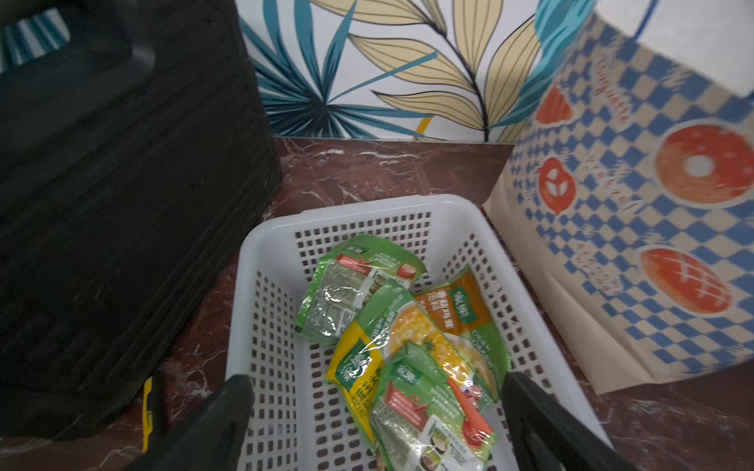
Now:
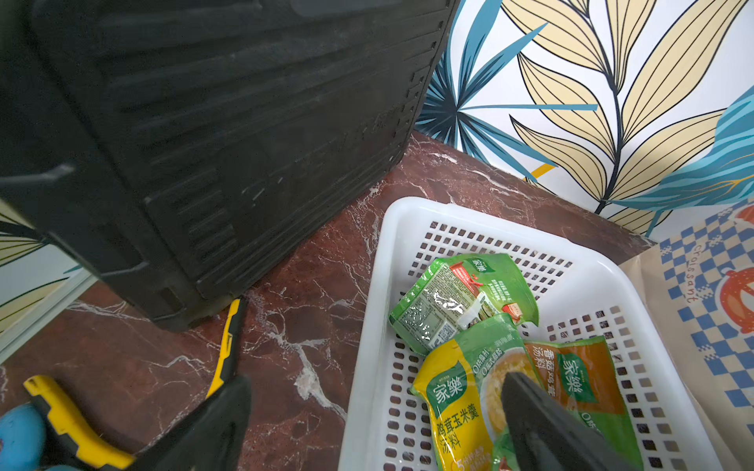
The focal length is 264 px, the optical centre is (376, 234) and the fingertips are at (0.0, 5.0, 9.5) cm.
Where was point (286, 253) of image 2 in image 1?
[187, 315]
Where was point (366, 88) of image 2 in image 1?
[173, 151]
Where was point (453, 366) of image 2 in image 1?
[355, 344]
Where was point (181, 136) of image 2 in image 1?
out of view
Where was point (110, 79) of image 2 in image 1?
out of view
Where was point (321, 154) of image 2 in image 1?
[157, 226]
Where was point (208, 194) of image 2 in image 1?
[26, 324]
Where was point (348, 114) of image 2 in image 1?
[164, 180]
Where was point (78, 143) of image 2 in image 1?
out of view
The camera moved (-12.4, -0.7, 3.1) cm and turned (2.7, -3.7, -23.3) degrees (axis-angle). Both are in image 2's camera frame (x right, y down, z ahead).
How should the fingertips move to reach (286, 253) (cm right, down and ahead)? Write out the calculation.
Match in image 1: (187, 315)
Lens distortion: small
With the camera's turn undone = (187, 315) rotated by (-2.7, 3.7, 23.3) degrees = (192, 249)
Disparity in x = 192 - 286 = -94 px
Pixels from centre = 192 - 376 = -184 px
Depth = (focal length * move right - pixels from centre * move ahead) / disparity = (264 * (-12.4) - (-184) * 3.1) / (-94) = (-3273.6 - (-570.4)) / (-94) = -2703.2 / (-94) = 28.8 cm
Right of the camera: about -9.7 cm
Down from the camera: about 1.9 cm
Offset = (right, down, depth) - fingertips = (-9.7, 1.9, 28.8) - (0.0, 5.0, 9.5) = (-9.7, -3.1, 19.3) cm
Between the fingers? no
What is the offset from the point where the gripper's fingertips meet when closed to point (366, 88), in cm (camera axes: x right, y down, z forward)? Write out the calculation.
Match in image 1: (173, 151)
Lens distortion: small
With the camera's turn undone = (173, 151) rotated by (-2.7, 3.7, 23.3) degrees = (245, 102)
Disparity in x = 245 - 366 = -121 px
Pixels from centre = 245 - 376 = -131 px
Depth = (focal length * move right - pixels from centre * move ahead) / disparity = (264 * (-12.4) - (-131) * 3.1) / (-121) = (-3273.6 - (-406.1)) / (-121) = -2867.5 / (-121) = 23.7 cm
Right of the camera: about -0.9 cm
Down from the camera: about -12.3 cm
Offset = (right, down, depth) - fingertips = (-0.9, -12.3, 23.7) - (0.0, 5.0, 9.5) = (-0.9, -17.3, 14.2) cm
Between the fingers? no
